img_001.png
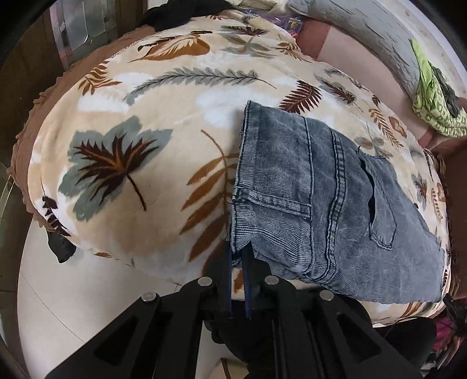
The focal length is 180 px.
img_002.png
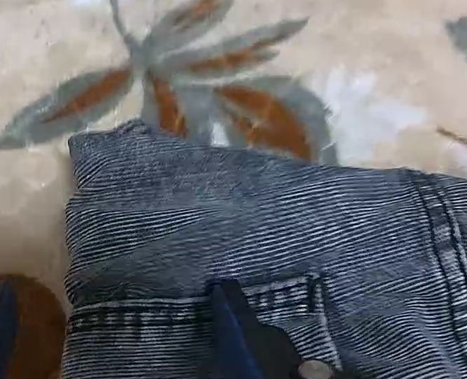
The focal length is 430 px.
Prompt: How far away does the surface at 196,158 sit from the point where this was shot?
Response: 5.9 in

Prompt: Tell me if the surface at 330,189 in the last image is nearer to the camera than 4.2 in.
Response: Nope

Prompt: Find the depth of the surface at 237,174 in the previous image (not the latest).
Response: 6.2 in

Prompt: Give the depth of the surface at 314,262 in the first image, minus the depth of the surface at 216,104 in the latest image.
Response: -2.7 in

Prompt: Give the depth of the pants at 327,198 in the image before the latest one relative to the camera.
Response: 6.0 in

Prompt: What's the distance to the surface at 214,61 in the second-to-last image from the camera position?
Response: 10.4 in

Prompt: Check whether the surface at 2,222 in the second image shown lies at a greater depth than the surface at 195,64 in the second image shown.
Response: Nope

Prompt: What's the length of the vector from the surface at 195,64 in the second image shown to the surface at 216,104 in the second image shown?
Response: 1.1 in

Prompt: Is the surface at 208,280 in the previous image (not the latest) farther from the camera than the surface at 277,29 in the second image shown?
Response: Nope

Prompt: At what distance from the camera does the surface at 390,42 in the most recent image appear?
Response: 9.0 in

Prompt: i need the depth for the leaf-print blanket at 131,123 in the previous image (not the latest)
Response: 7.1 in

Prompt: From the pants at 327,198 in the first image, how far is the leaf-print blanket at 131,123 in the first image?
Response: 9.3 in

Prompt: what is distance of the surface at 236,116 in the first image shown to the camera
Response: 8.4 in

